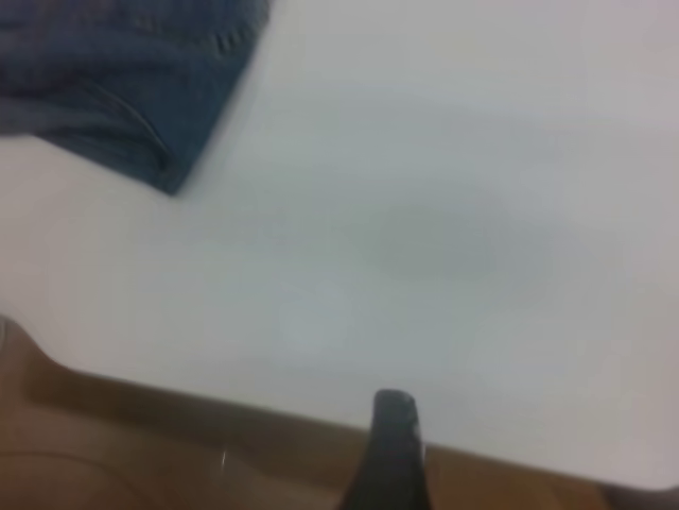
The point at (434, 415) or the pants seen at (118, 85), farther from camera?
The pants seen at (118, 85)
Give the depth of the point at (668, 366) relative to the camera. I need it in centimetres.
40.2 centimetres
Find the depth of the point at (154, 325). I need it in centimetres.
41.6 centimetres
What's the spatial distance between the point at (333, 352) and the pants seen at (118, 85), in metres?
0.250 metres
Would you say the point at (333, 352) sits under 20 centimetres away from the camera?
No
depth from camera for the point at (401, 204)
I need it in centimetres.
44.1 centimetres
